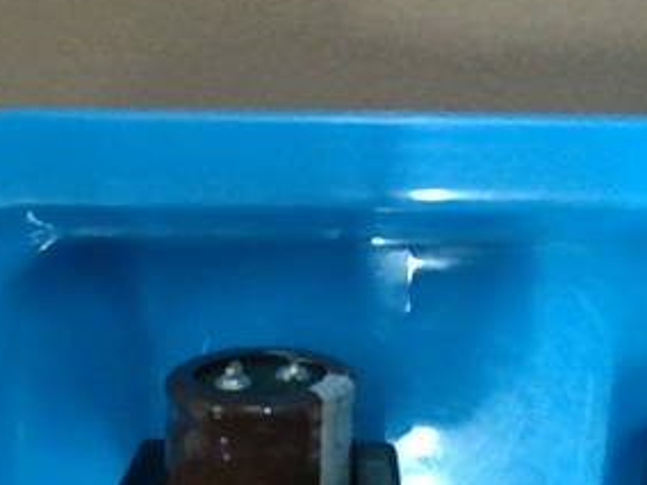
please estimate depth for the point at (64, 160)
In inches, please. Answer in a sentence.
The camera is separated from the point at (64, 160) by 4.8 inches.
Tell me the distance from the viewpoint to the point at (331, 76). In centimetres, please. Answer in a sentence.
The range from the camera to the point at (331, 76) is 15.3 centimetres.
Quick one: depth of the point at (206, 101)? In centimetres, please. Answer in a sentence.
Along the camera's viewing axis, the point at (206, 101) is 15.3 centimetres out.
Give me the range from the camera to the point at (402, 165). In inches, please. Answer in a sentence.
The point at (402, 165) lies at roughly 4.8 inches from the camera.
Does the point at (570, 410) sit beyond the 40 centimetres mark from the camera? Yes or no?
no
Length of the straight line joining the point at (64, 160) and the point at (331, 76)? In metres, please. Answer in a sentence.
Measured in 3D, the distance from the point at (64, 160) to the point at (331, 76) is 0.051 metres.
